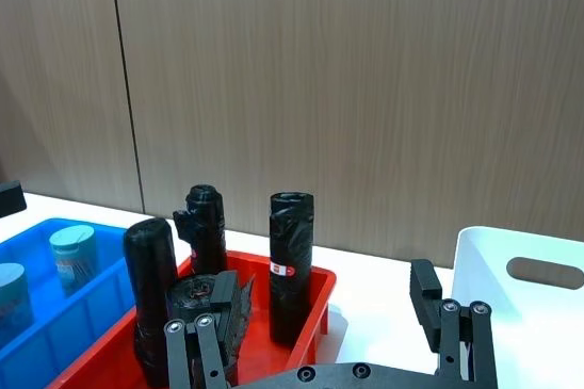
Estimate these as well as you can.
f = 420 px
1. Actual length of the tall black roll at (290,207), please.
about 16.5 centimeters
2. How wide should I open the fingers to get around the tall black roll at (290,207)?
about 4.0 centimeters
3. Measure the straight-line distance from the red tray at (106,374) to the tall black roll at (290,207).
about 21.8 centimeters
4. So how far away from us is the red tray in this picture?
about 36.4 centimeters
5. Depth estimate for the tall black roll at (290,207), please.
about 41.8 centimeters
